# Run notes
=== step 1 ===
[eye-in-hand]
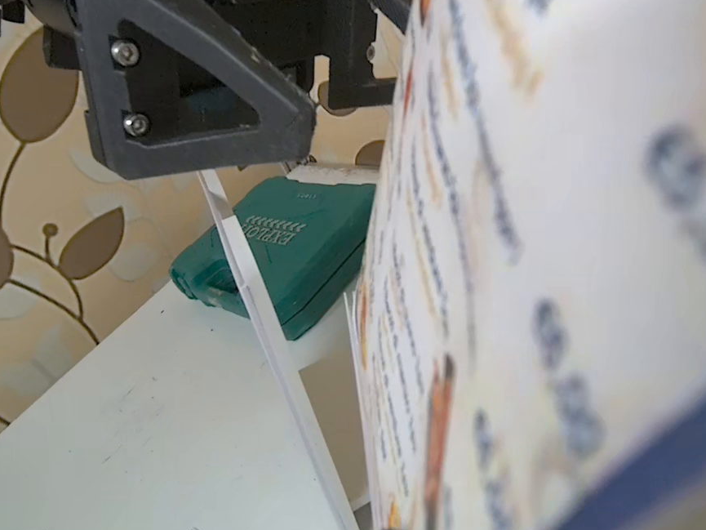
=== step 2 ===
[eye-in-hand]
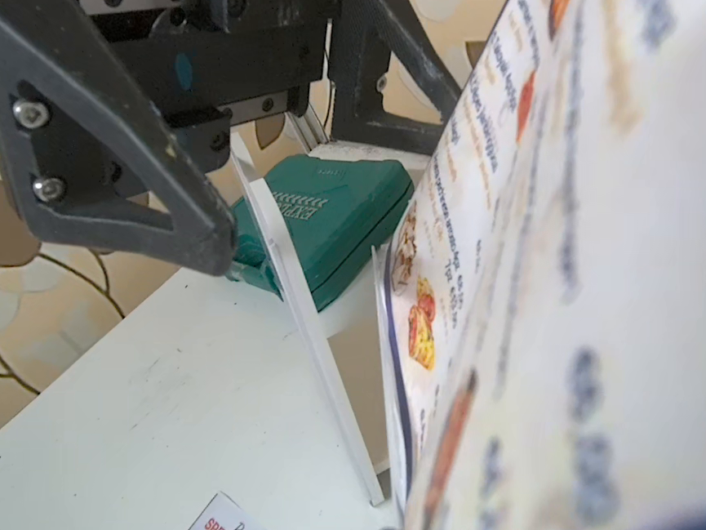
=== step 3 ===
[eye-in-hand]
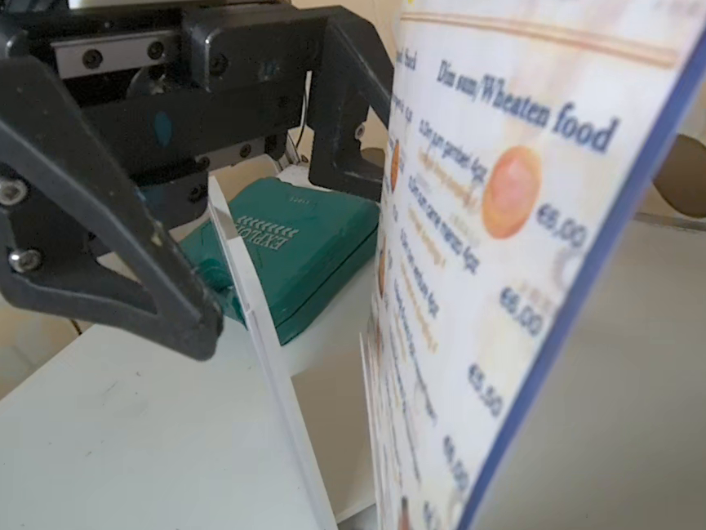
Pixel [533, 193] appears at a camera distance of 6.2 cm.
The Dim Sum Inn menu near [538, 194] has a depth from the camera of 6.1 cm.
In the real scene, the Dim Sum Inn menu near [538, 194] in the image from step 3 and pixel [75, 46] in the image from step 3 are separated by 15.7 cm, point to point.
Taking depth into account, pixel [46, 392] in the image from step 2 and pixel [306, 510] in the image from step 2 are 47.1 cm apart.
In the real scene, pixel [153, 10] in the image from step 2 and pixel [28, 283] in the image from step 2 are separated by 68.7 cm, point to point.
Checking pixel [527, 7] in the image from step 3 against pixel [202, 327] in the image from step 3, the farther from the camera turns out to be pixel [202, 327] in the image from step 3.
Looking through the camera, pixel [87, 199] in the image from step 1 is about 79.4 cm away.
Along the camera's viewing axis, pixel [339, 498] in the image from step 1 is 35.6 cm out.
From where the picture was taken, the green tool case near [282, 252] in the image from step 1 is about 61.6 cm away.
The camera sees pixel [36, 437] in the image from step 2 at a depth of 66.5 cm.
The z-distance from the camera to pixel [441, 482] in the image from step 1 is 7.1 cm.
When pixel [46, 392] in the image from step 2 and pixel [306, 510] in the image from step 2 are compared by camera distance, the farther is pixel [46, 392] in the image from step 2.
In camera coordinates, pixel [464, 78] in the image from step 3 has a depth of 8.6 cm.
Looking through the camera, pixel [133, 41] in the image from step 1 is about 18.4 cm away.
